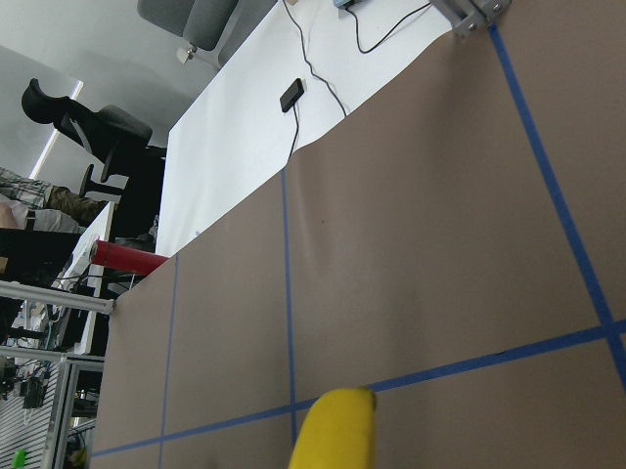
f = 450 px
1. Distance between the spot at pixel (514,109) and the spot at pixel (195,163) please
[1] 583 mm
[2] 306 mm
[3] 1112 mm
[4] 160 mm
3
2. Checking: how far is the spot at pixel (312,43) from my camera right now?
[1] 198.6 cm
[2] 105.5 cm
2
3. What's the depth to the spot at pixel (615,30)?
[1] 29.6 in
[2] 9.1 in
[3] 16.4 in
3
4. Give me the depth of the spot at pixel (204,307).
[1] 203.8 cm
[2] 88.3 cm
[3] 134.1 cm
2
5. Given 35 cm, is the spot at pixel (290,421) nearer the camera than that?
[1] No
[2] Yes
1
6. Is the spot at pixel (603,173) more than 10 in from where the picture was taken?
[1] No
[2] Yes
2
